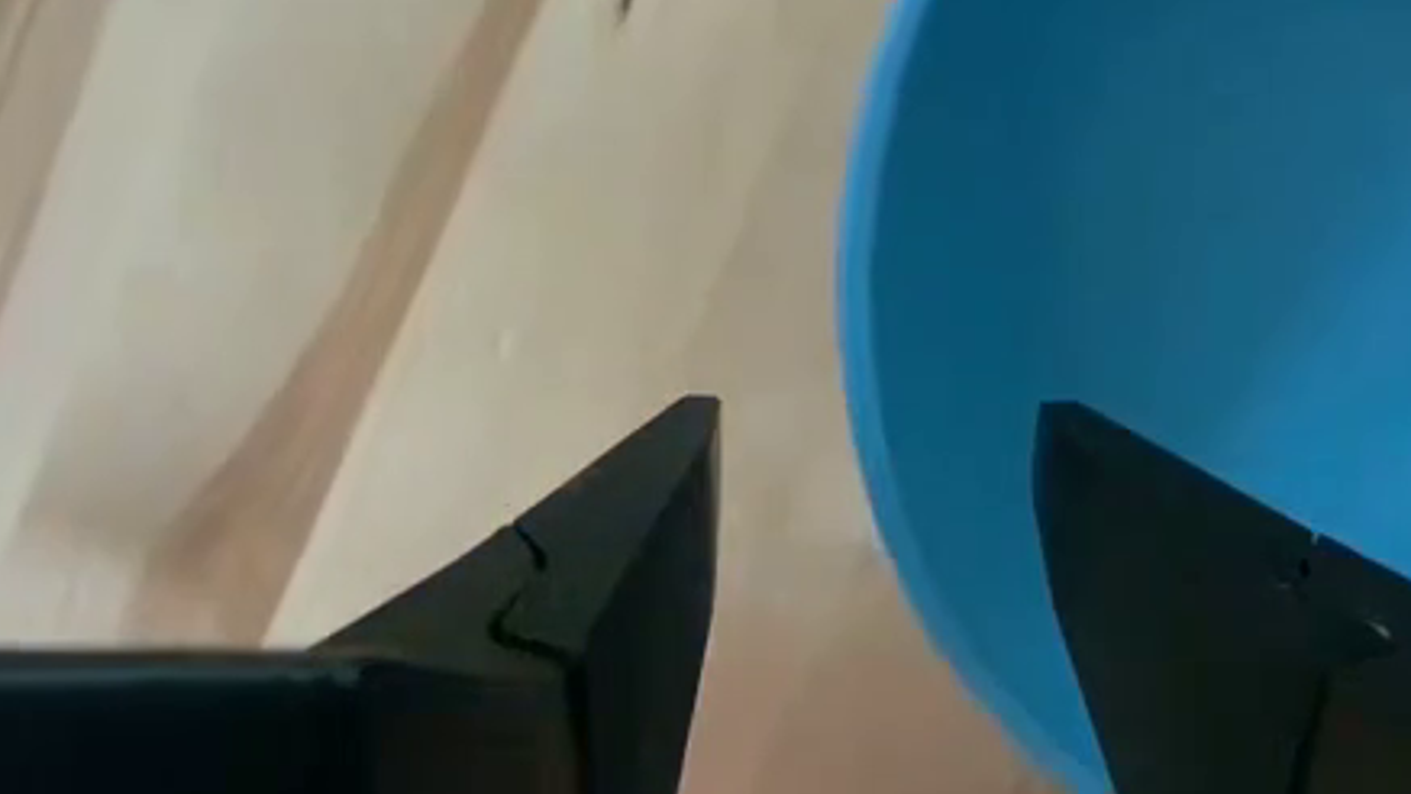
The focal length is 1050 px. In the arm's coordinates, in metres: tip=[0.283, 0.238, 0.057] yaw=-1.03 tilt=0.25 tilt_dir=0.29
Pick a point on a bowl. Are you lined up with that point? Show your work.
Bowl: pixel (1344, 146)
Spot straight below the gripper: (893, 445)
Gap right in the picture ≈ 0.077 m
Gap up in the picture ≈ 0.032 m
Picture right, in the arm's axes = (cos(yaw), sin(yaw)) = (cos(-1.03), sin(-1.03)) = (0.515, -0.857)
Picture up, in the arm's axes = (-sin(yaw), cos(yaw)) = (0.857, 0.515)
Move = gap right * picture right + gap up * picture up = 0.077 * (0.515, -0.857) + 0.032 * (0.857, 0.515) = (0.067, -0.050) m
New position = tip + move = (0.283, 0.238) + (0.067, -0.050) = (0.350, 0.188) m
Length of the move = sqrt(0.067^2 + (-0.050)^2) = 0.084 m
Lined up (within 0.02 m)? 0.084 >= 0.02, so no
